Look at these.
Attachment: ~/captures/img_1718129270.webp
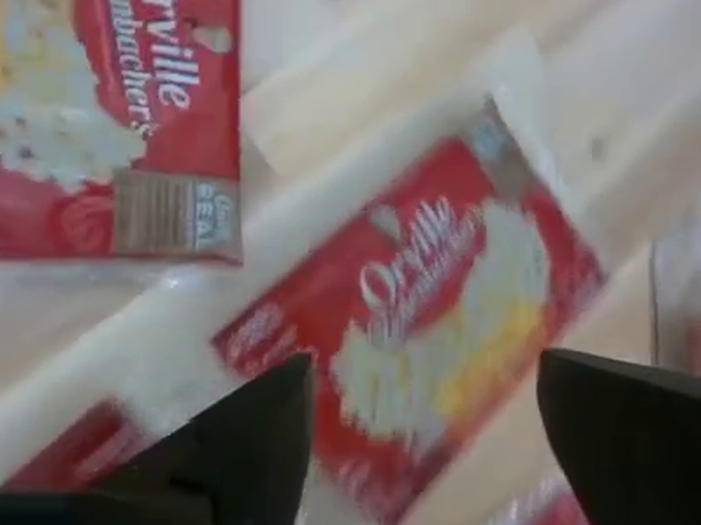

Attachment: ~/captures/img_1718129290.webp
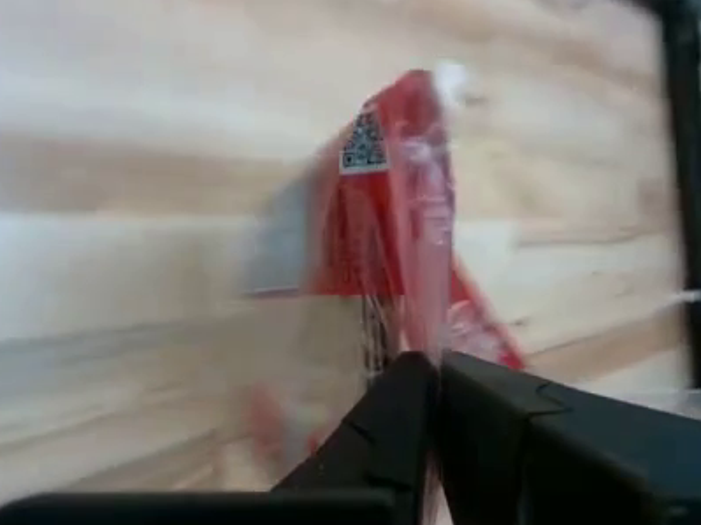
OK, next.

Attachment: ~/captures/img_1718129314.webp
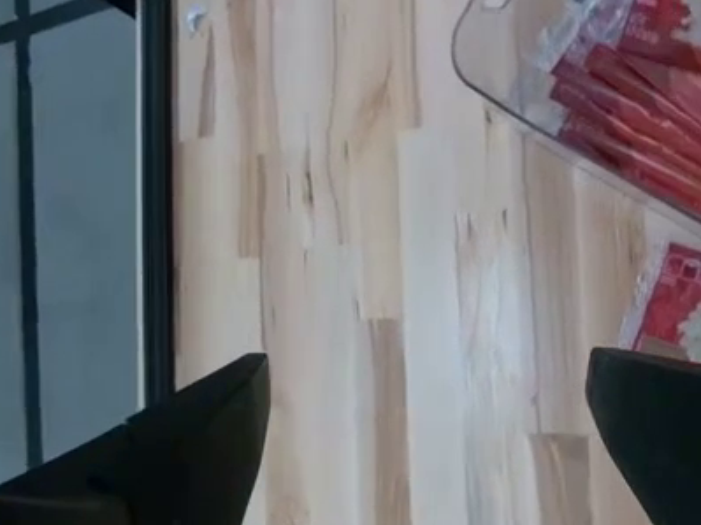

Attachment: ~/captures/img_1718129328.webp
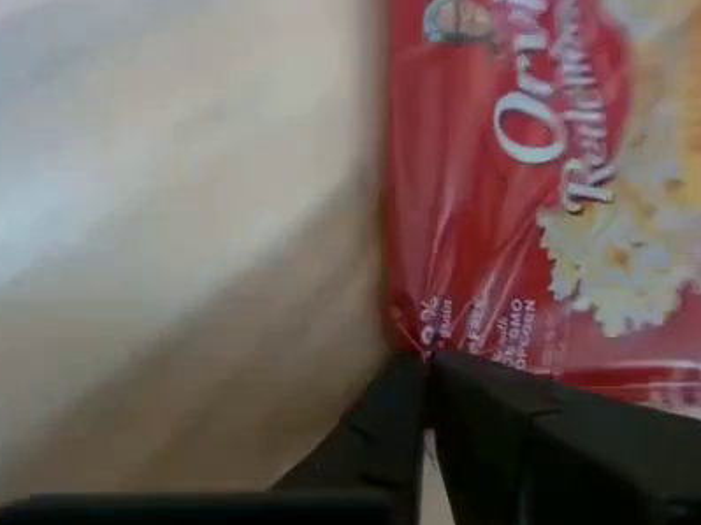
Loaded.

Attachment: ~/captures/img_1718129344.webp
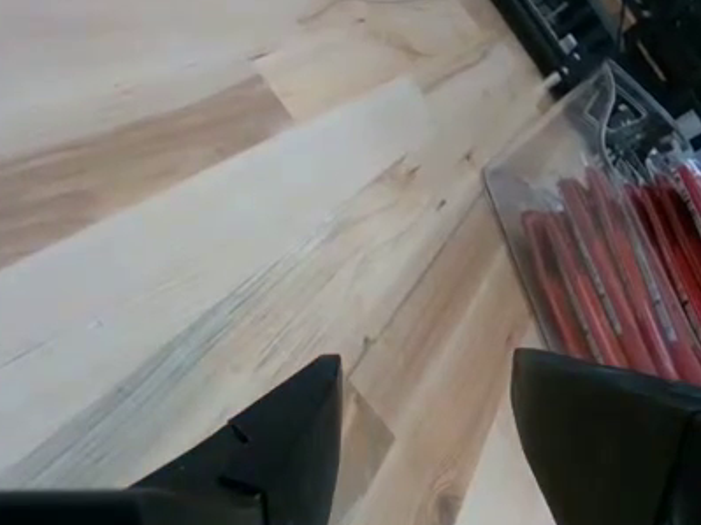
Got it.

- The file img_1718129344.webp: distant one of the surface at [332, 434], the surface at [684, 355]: surface at [684, 355]
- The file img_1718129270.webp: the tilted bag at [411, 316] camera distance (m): 0.22
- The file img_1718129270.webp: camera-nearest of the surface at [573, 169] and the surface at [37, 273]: surface at [37, 273]
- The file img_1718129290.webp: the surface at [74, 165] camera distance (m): 0.21
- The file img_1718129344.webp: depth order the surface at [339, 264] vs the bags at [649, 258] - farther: bags at [649, 258]
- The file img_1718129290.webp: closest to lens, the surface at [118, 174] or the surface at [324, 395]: surface at [118, 174]
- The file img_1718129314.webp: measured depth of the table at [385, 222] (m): 0.45
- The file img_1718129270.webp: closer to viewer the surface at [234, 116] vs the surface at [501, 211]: surface at [234, 116]
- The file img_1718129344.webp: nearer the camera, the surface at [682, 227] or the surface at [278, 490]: surface at [278, 490]
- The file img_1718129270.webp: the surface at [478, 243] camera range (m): 0.24
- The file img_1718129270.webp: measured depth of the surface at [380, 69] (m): 0.23
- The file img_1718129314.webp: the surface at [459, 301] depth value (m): 0.41
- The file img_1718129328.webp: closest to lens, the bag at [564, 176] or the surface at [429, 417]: surface at [429, 417]
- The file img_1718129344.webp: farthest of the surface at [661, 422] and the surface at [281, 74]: surface at [281, 74]
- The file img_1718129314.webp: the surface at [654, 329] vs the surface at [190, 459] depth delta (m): 0.28
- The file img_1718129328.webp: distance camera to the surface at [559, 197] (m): 0.11
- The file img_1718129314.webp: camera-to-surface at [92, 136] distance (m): 1.71
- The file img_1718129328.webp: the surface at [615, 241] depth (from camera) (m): 0.12
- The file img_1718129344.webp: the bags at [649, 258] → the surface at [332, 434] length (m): 0.32
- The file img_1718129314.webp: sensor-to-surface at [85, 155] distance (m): 1.72
